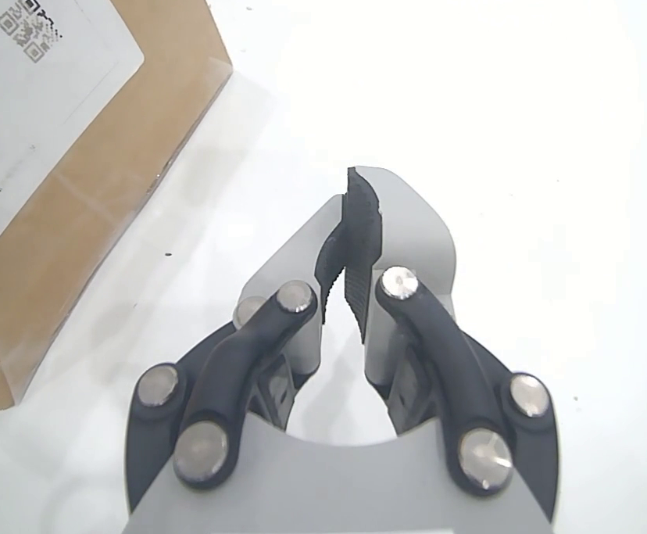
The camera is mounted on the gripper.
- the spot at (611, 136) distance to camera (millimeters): 217
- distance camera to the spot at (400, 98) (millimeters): 234
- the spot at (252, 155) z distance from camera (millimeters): 233
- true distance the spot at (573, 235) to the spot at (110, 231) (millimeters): 265
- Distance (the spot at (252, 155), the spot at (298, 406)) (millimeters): 145
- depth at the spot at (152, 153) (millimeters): 215
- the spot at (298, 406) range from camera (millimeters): 204
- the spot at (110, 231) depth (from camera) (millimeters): 216
